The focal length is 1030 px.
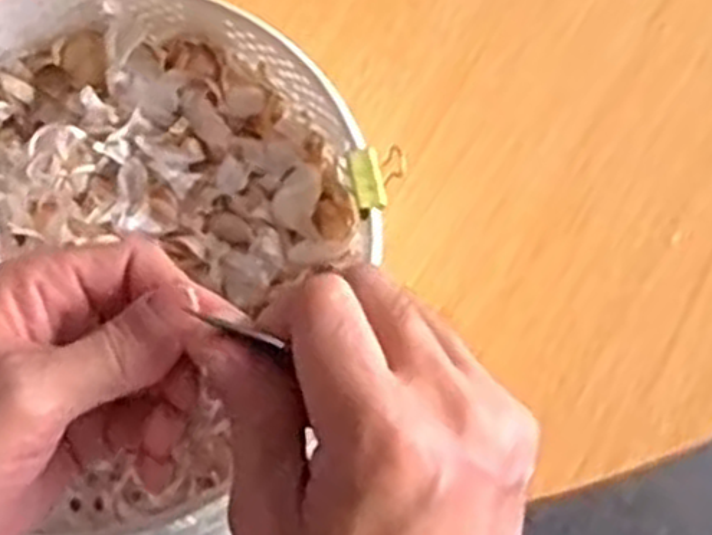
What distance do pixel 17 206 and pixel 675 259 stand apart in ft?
0.948

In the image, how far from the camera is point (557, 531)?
980 mm

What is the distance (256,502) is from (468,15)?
29.8 cm

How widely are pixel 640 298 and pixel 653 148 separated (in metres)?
0.072

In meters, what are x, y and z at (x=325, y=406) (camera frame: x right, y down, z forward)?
(-0.009, 0.036, 0.280)

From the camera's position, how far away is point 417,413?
0.284m

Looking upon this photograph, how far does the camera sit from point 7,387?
0.282 metres

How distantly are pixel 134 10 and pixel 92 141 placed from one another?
2.55 inches

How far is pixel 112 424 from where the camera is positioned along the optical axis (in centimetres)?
34.3

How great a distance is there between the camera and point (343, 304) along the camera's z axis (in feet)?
0.939

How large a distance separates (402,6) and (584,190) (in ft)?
0.414

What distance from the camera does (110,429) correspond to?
342 mm

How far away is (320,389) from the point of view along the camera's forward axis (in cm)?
28.0

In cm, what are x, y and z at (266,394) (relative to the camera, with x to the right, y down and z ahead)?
(-2.6, 3.6, 29.5)

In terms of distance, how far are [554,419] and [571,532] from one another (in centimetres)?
55.9

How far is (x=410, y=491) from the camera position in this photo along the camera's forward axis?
278 millimetres

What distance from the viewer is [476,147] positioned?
0.493 meters

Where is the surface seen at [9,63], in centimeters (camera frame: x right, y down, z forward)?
(-16.4, -9.6, 46.6)
